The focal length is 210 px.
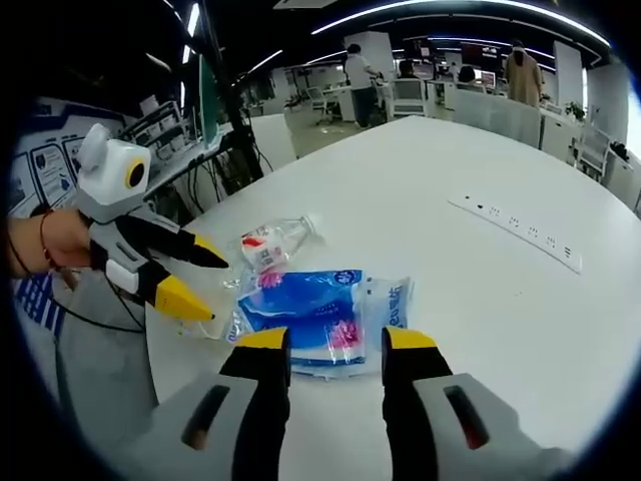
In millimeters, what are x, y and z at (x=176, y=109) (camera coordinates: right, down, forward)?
(-3222, -2575, 2908)

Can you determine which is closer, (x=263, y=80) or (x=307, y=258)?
(x=307, y=258)

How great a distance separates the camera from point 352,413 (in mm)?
142

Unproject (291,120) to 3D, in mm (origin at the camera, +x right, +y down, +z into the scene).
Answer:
(-911, -2577, 4270)

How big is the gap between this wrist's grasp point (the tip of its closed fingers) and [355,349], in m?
0.07

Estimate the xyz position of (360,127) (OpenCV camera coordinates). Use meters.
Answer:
(0.512, -1.928, 3.482)

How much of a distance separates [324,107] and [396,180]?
456.8 cm

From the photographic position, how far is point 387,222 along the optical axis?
1.073 feet

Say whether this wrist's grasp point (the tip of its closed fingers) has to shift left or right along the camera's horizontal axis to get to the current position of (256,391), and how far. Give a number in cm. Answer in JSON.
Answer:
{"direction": "left", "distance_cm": 3.5}

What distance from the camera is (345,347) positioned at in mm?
180

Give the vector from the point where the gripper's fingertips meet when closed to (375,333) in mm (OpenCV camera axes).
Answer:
(31, 42, 60)

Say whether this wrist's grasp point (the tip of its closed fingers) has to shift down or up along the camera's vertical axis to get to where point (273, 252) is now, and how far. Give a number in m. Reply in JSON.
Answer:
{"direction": "up", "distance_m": 0.031}

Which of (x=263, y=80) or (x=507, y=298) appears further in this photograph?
(x=263, y=80)

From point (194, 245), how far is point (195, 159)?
33.9 centimetres

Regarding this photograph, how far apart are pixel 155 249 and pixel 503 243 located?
44.9cm

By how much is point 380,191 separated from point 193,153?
1.638 ft

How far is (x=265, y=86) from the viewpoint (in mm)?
4139

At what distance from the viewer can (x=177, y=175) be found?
0.40m

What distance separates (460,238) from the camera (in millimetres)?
269

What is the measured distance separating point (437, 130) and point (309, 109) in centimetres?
461.9

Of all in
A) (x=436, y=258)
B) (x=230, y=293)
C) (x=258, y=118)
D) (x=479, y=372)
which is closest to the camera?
(x=479, y=372)

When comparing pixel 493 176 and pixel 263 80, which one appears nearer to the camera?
pixel 493 176

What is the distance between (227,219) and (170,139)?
172.97 inches

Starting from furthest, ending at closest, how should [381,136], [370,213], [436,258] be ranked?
[381,136], [370,213], [436,258]

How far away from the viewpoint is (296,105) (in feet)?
14.91

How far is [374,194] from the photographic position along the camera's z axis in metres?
0.39

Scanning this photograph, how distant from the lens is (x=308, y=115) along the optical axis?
4.34 metres
